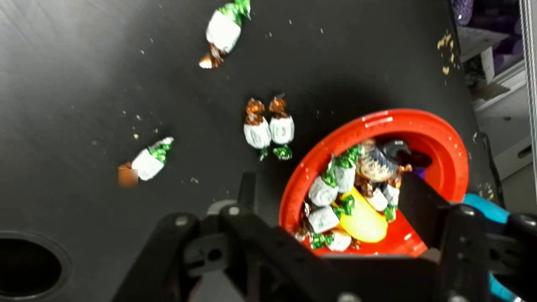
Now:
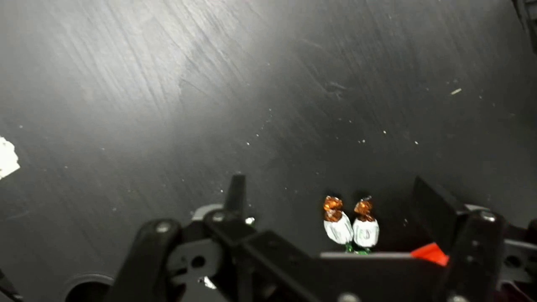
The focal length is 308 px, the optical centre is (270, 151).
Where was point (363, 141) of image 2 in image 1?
[270, 35]
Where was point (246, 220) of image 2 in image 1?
[161, 138]
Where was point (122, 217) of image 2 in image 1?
[6, 160]
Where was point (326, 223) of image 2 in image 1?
[246, 126]
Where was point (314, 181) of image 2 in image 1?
[225, 86]
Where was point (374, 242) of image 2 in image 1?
[290, 138]
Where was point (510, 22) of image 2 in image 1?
out of view
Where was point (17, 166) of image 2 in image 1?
out of view
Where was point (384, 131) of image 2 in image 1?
[290, 23]
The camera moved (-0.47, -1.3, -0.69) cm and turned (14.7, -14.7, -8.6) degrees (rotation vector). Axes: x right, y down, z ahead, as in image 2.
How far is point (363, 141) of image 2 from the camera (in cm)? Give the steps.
In image 1: (270, 35)
Lens distortion: small
With the camera's turn undone = (270, 35) rotated by (-14.7, 14.7, 8.6) degrees = (360, 124)
Shift in y = 124 - 141 = -17 px
Pixels from centre = 124 - 151 = -27 px
Depth = (focal length * move down - pixels from centre * move ahead) / shift = (308 * (-1.3) - (-27) * (-0.69)) / (-17) = (-400.4 - 18.63) / (-17) = -419.03 / (-17) = 24.6 cm
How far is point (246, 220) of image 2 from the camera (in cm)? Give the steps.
In image 1: (161, 138)
Lens distortion: small
With the camera's turn undone = (161, 138) rotated by (-14.7, 14.7, 8.6) degrees = (240, 207)
Shift in y = 207 - 220 = -13 px
Pixels from centre = 207 - 151 = 56 px
Depth = (focal length * move down - pixels from centre * move ahead) / shift = (308 * (-1.3) - 56 * (-0.69)) / (-13) = (-400.4 - (-38.64)) / (-13) = -361.76 / (-13) = 27.8 cm
